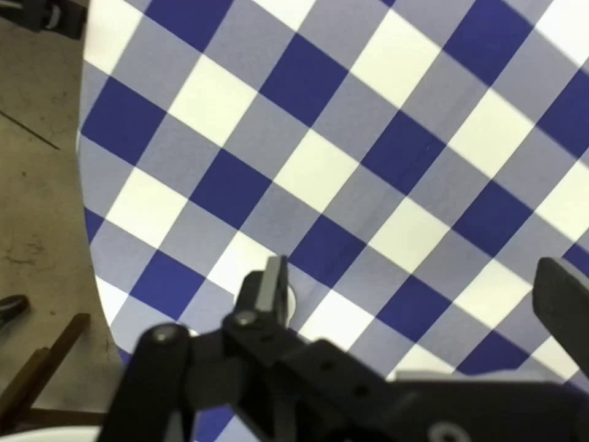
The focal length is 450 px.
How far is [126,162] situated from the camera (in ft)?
1.033

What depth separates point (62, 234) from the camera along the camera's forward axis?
1.225 m

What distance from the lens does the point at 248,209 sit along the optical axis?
0.322 meters

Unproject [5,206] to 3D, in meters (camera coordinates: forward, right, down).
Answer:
(1.207, -0.738, -0.037)

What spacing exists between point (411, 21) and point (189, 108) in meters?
0.153

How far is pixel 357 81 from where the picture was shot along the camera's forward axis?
292mm

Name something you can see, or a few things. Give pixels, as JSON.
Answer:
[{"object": "white bottle", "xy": [291, 304]}]

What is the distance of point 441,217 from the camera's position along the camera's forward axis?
0.318m

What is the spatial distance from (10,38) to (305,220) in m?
1.077

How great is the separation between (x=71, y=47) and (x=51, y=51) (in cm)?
4.8

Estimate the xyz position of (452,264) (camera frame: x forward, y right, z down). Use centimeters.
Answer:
(33.0, 11.8, 3.3)

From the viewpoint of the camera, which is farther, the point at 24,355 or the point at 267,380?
the point at 24,355

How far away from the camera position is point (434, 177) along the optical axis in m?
0.310

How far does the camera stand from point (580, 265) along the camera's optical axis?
324 millimetres

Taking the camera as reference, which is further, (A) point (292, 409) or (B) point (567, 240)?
(B) point (567, 240)

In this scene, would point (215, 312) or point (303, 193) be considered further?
point (215, 312)

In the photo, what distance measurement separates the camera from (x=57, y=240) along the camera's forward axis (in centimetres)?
123.3

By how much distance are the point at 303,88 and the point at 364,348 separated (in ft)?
0.672
